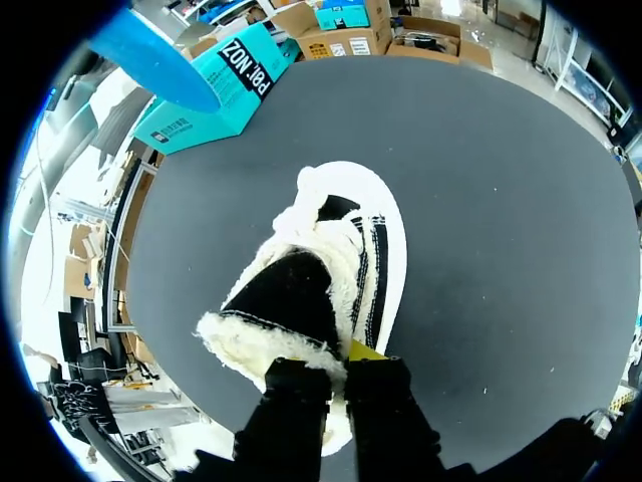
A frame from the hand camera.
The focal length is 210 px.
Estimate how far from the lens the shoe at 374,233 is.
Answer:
About 7.1 inches
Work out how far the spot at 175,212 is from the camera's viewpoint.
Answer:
About 12.4 inches
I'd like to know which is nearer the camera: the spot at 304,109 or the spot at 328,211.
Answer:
The spot at 328,211
